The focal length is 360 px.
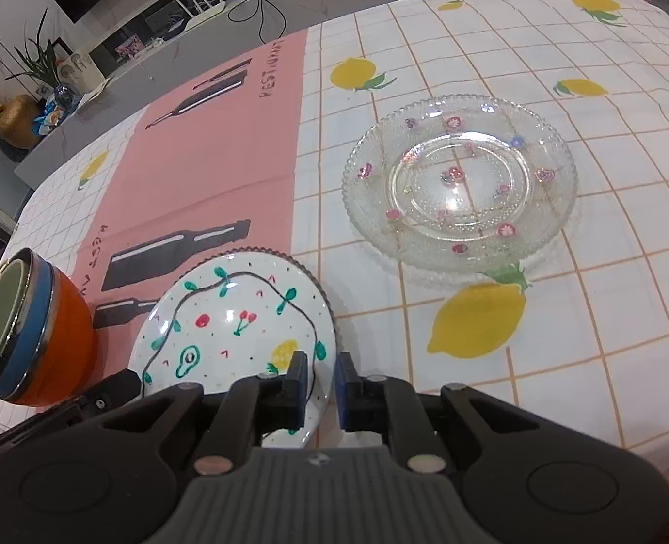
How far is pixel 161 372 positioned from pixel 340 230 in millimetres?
136

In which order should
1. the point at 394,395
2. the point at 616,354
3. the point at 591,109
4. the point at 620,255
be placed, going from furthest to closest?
the point at 591,109
the point at 620,255
the point at 616,354
the point at 394,395

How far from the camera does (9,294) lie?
186 mm

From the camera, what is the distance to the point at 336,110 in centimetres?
28.9

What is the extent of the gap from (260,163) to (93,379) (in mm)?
228

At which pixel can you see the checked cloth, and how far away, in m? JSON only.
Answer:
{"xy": [618, 248], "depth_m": 0.152}

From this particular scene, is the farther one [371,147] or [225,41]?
[225,41]

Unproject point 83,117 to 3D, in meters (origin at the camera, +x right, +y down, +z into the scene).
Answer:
(-1.233, -0.771, 1.358)

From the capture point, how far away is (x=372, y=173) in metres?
0.232

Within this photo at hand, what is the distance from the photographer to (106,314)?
0.270m

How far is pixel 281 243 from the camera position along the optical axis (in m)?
0.235

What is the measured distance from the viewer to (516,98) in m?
0.229

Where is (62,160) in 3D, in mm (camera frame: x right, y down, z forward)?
(-1530, -637, 1557)

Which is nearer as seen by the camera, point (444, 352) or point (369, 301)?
point (444, 352)

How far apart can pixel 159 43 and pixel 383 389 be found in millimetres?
1704

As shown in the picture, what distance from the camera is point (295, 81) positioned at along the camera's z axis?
0.342 metres

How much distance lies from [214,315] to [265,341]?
38mm

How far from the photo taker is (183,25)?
1180mm
